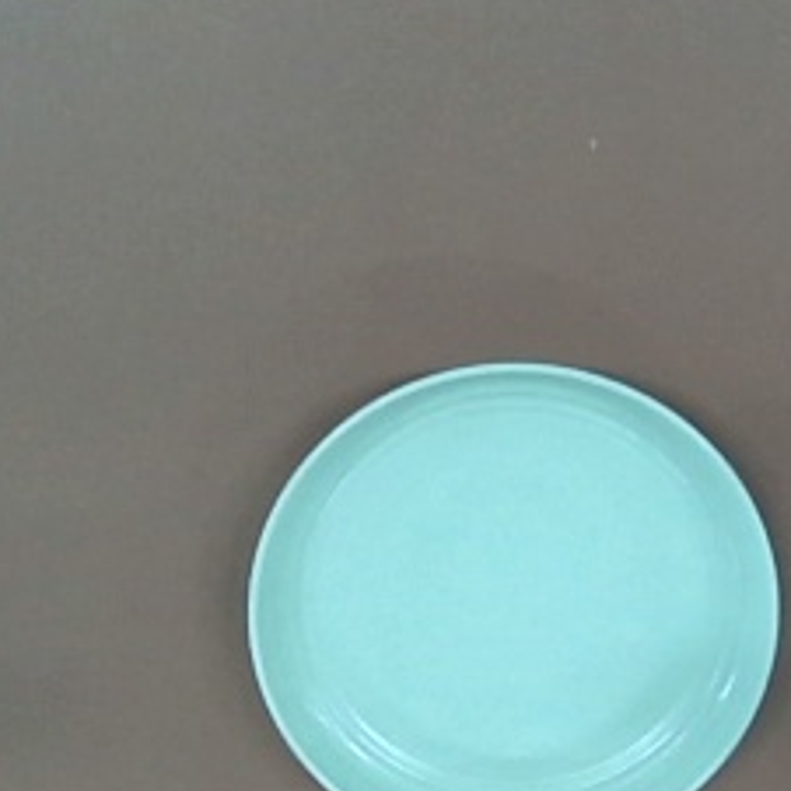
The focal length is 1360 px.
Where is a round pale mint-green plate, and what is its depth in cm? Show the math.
Position in the image: (512, 575)
Opposite edges: (250, 612), (778, 612)
Size in pixels = 778 - 250 = 528 px
Real size: about 19.8 cm
Distance = focal length * real size / size in pixels = 1360 * 19.8 / 528 = 51.0 cm
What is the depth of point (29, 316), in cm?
48.7
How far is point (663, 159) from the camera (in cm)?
47.8
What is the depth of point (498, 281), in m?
0.490
